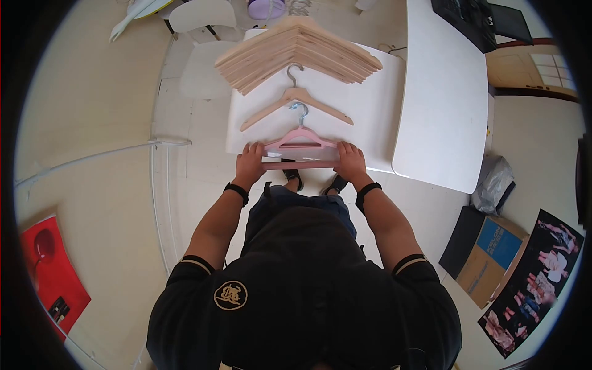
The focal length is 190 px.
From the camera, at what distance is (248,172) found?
519 mm

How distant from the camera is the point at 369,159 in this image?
70.5 centimetres

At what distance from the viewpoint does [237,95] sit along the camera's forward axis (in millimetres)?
599

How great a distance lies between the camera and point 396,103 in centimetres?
66.5

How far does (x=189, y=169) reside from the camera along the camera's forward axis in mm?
1272

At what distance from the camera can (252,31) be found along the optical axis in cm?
54.8

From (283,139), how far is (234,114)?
20.8 centimetres

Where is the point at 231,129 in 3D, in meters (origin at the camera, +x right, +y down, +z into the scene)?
(-0.252, -0.187, 0.625)

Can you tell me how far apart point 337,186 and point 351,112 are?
0.715 metres

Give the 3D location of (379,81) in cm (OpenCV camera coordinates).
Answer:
(29.4, -38.2, 60.7)

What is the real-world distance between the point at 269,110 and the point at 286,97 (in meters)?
0.067

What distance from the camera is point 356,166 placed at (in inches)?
21.79

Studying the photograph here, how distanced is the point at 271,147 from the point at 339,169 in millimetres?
235

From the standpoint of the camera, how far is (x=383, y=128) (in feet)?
2.203

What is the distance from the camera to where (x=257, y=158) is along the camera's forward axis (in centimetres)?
55.3

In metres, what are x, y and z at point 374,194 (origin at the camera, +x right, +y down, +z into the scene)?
(0.179, 0.033, 0.456)

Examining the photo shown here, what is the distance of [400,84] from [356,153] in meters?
0.407
